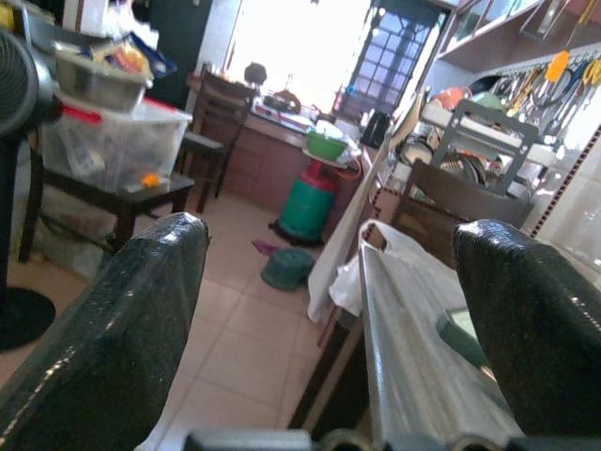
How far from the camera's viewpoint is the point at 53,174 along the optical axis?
1142 millimetres

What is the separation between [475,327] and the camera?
0.092 m

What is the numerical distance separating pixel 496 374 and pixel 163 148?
1393 millimetres

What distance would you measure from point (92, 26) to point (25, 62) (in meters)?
0.643

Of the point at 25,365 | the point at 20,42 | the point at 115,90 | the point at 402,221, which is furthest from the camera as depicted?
the point at 402,221

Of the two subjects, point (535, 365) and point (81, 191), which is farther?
point (81, 191)

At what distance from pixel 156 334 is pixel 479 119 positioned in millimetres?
1512

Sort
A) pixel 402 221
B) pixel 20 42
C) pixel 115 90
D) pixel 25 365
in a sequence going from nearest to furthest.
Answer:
pixel 25 365
pixel 20 42
pixel 115 90
pixel 402 221

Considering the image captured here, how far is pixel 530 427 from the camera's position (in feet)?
0.233

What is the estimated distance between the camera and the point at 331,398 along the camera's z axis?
2.036ft

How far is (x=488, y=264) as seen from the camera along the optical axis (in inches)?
3.31

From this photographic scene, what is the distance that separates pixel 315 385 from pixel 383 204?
0.632 m

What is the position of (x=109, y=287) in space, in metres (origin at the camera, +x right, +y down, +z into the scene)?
(-0.032, 0.011, 0.063)

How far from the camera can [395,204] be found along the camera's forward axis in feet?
4.268

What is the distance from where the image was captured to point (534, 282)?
7.0 cm

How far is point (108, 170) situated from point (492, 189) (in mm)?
1196

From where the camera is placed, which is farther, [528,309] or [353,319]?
[353,319]

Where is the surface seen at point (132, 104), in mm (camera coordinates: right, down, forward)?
(-510, -350, 1160)

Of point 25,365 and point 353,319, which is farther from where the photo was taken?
point 353,319

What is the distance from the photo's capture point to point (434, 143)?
1.352 m

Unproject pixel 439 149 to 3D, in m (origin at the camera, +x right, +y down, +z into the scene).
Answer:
(0.463, -0.233, 1.275)

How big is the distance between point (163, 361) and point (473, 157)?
1.485m

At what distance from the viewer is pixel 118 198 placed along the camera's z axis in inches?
45.49
